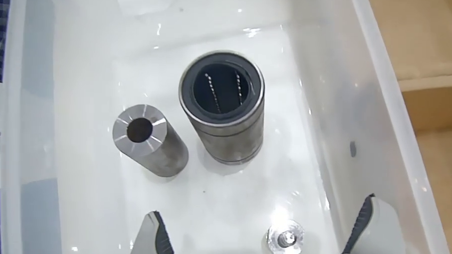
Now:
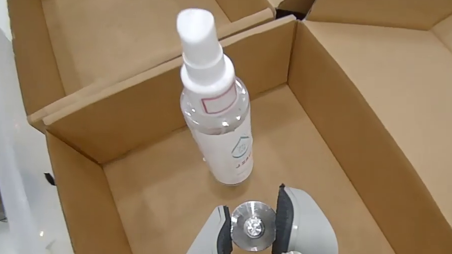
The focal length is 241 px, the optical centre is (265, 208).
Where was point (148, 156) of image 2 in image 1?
hidden
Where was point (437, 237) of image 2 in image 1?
out of view
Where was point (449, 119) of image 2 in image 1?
out of view
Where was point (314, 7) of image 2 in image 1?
out of view
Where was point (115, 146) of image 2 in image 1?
hidden
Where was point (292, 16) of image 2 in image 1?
out of view
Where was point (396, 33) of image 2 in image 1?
out of view
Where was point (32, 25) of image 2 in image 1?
out of view
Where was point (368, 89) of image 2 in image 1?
out of view
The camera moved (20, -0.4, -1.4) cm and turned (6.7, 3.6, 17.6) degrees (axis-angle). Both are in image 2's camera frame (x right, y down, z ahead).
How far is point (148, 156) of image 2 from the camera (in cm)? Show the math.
Match in image 1: hidden, so can't triangulate
Depth ≈ 23.4 cm
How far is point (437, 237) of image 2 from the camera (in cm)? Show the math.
Match in image 1: out of view, so can't triangulate
Depth ≈ 16.1 cm
